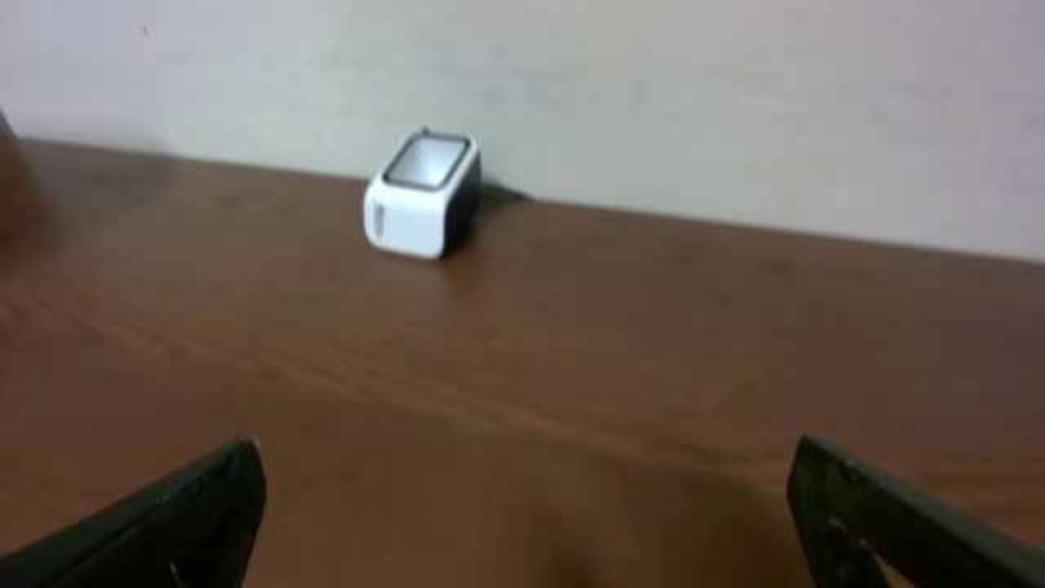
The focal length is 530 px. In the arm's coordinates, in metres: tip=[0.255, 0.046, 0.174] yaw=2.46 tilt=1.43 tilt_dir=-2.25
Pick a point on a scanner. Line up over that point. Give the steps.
Scanner: at (422, 195)
Going straight down, the gripper lands: below the image
Gap right in the image ≈ -0.099 m
Gap up in the image ≈ 0.413 m
Image right, in the arm's axes = (cos(yaw), sin(yaw)) = (cos(2.46), sin(2.46)) = (-0.777, 0.630)
Image up, in the arm's axes = (-sin(yaw), cos(yaw)) = (-0.630, -0.777)
Move = gap right · image right + gap up · image up = -0.099 · (-0.777, 0.630) + 0.413 · (-0.630, -0.777) = (-0.183, -0.383) m
Goal = tip + move = (0.255, 0.046) + (-0.183, -0.383) = (0.072, -0.337) m
Length of the move = √((-0.183)² + (-0.383)²) = 0.424 m
Lined up to begin with (within 0.02 m)? 0.424 ≥ 0.02, so no
